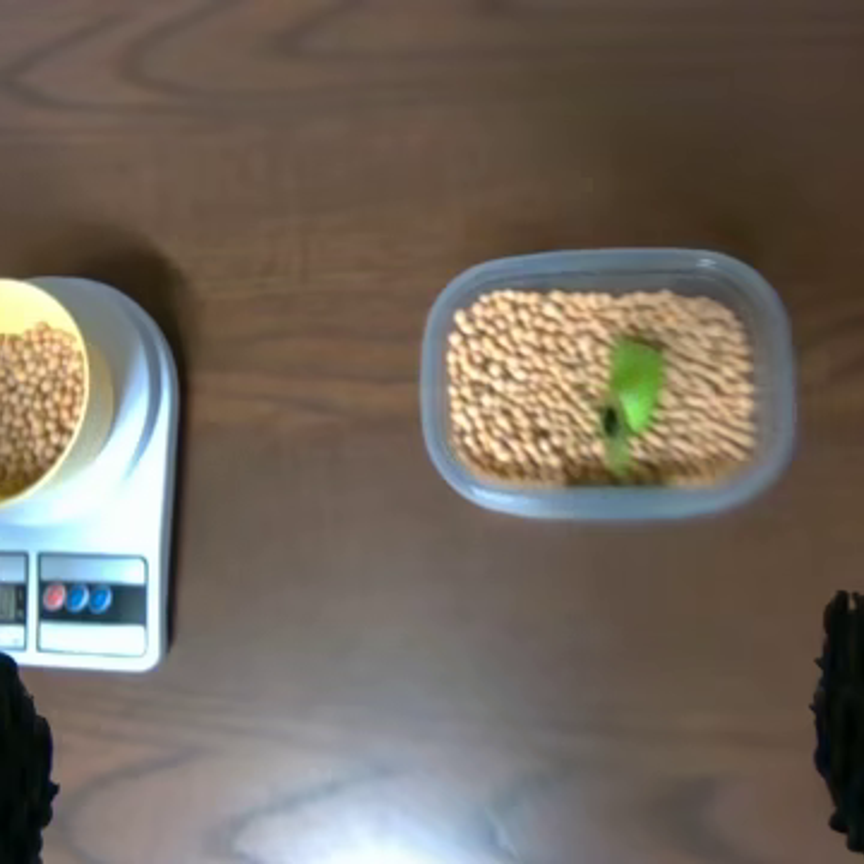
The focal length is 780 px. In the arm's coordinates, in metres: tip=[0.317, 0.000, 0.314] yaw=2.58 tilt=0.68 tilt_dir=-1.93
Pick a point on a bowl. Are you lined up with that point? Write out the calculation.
Bowl: pixel (603, 272)
Where the gripper would land, going straight down: (502, 640)
Error right in the image ≈ 0.053 m
Error up in the image ≈ 0.168 m
Image right, in the arm's axes = (cos(yaw), sin(yaw)) = (cos(2.58), sin(2.58)) = (-0.846, 0.533)
Image up, in the arm's axes = (-sin(yaw), cos(yaw)) = (-0.533, -0.846)
Move = error right * image right + error up * image up = 0.053 * (-0.846, 0.533) + 0.168 * (-0.533, -0.846) = (-0.134, -0.114) m
Goal = tip + move = (0.317, 0.000) + (-0.134, -0.114) = (0.183, -0.114) m
Distance to move = sqrt((-0.134)^2 + (-0.114)^2) = 0.176 m
Lined up (within 0.02 m)? 0.176 >= 0.02, so no
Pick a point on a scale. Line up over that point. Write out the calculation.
Scale: pixel (42, 574)
Where the gripper would land, going straight down: (502, 640)
Error right in the image ≈ -0.257 m
Error up in the image ≈ 0.032 m
Image right, in the arm's axes = (cos(yaw), sin(yaw)) = (cos(2.58), sin(2.58)) = (-0.846, 0.533)
Image up, in the arm's axes = (-sin(yaw), cos(yaw)) = (-0.533, -0.846)
Move = error right * image right + error up * image up = -0.257 * (-0.846, 0.533) + 0.032 * (-0.533, -0.846) = (0.200, -0.164) m
Goal = tip + move = (0.317, 0.000) + (0.200, -0.164) = (0.517, -0.164) m
Distance to move = sqrt(0.200^2 + (-0.164)^2) = 0.259 m
Lined up already (within 0.02 m)? 0.259 >= 0.02, so no
